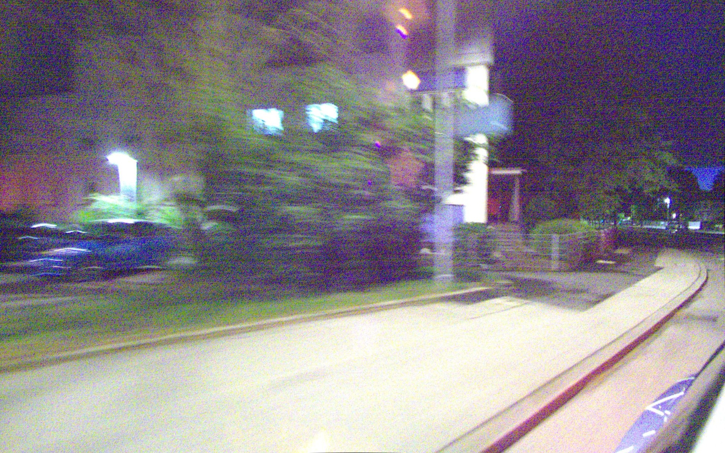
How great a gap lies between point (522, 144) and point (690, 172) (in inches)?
2527

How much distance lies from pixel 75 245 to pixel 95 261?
0.62 meters

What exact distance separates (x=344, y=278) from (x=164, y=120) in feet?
13.8

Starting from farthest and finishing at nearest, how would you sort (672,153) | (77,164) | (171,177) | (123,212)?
(77,164), (672,153), (123,212), (171,177)

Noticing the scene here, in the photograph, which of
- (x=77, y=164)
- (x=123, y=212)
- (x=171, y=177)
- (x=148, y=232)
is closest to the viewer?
(x=171, y=177)

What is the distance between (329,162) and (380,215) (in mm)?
1360

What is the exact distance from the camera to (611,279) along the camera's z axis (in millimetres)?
9150

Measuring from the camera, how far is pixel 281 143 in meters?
7.32

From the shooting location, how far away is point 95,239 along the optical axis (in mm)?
9504

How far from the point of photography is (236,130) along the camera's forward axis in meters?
5.87

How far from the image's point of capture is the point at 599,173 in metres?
20.4

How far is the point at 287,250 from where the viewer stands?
6155 millimetres

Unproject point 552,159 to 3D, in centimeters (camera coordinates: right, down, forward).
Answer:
(1081, -337, 2081)

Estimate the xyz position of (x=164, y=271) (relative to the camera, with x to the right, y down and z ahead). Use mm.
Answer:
(-3872, 960, 7520)

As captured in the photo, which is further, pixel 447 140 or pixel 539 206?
pixel 539 206

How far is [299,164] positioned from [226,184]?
6.18 feet

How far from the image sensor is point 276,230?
242 inches

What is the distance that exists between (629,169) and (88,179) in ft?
98.4

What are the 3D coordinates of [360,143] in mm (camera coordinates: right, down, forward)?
(62, -1549, 7681)

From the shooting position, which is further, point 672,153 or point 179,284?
point 672,153

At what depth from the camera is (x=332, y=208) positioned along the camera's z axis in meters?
6.82

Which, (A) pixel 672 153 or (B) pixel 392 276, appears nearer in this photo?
(B) pixel 392 276

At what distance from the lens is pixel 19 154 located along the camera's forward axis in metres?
22.7
